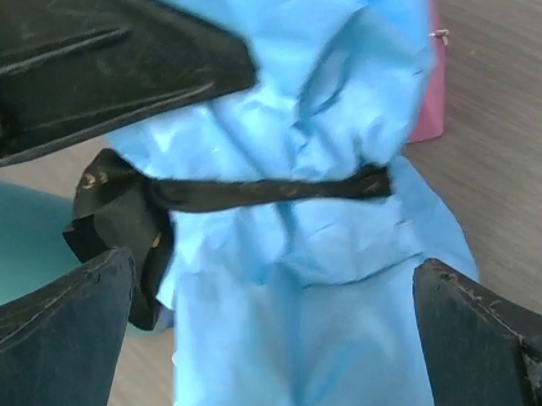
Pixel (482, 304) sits 104 millimetres from the camera.
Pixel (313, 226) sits 164 millimetres from the camera.
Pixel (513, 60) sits 406 millimetres from the camera.
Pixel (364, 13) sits 126 millimetres from the camera.
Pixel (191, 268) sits 169 millimetres from the camera.
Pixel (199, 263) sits 168 millimetres from the camera.
